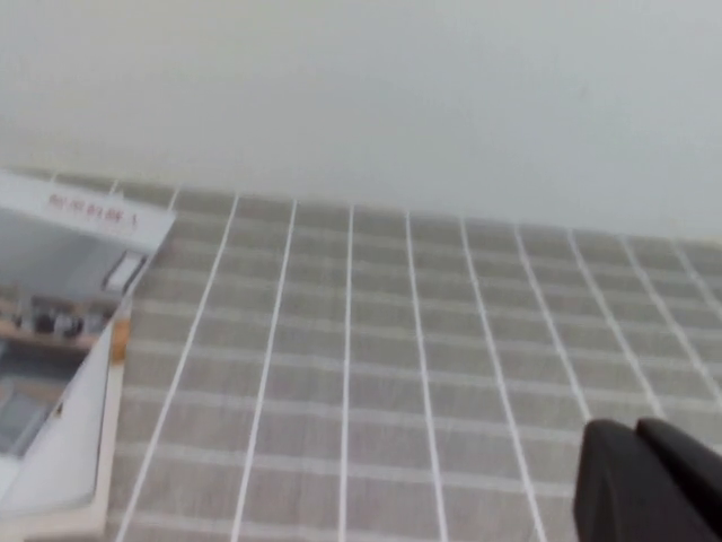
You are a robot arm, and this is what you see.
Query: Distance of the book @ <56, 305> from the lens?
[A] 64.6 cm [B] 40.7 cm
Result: [B] 40.7 cm
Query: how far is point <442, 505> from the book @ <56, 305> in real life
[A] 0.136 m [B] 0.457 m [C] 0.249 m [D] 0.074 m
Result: [C] 0.249 m
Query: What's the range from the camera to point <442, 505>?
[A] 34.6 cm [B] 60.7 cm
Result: [A] 34.6 cm
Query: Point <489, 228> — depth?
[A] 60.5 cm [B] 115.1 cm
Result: [A] 60.5 cm
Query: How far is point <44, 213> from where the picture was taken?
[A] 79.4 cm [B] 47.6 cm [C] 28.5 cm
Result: [B] 47.6 cm
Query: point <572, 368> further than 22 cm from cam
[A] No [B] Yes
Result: [B] Yes
